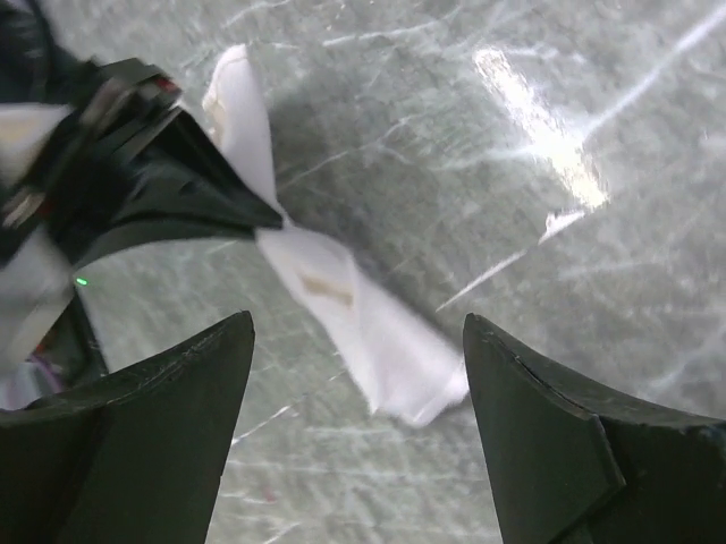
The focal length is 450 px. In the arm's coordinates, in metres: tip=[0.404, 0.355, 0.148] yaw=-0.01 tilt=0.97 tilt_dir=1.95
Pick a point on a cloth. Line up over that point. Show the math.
Cloth: at (406, 368)
Where the gripper would land: (470, 300)
Gap right in the image ≈ -0.031 m
Gap up in the image ≈ -0.038 m
Image right, in the arm's axes = (cos(yaw), sin(yaw)) = (cos(-0.01), sin(-0.01)) = (1.000, -0.010)
Image up, in the arm's axes = (-sin(yaw), cos(yaw)) = (0.010, 1.000)
Move = gap right × image right + gap up × image up = -0.031 × (1.000, -0.010) + (-0.038) × (0.010, 1.000) = (-0.031, -0.038) m
Target = tip + move = (0.404, 0.355) + (-0.031, -0.038) = (0.373, 0.317) m
Length of the move = √((-0.031)² + (-0.038)²) = 0.049 m
Lined up to begin with (within 0.02 m)? 0.049 ≥ 0.02, so no
